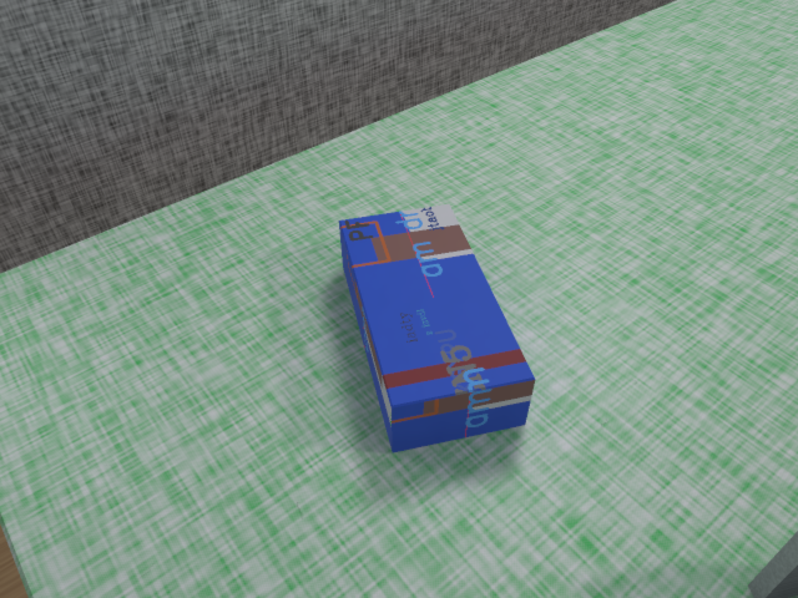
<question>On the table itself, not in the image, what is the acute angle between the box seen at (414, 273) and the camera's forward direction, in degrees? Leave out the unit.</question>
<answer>13</answer>
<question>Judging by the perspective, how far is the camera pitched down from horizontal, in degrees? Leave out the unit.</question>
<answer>45</answer>
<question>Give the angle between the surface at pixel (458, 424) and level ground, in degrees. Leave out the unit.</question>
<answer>90</answer>
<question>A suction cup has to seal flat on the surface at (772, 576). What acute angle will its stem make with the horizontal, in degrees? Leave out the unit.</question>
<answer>0</answer>
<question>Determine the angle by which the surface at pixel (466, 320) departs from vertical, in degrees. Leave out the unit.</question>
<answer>90</answer>
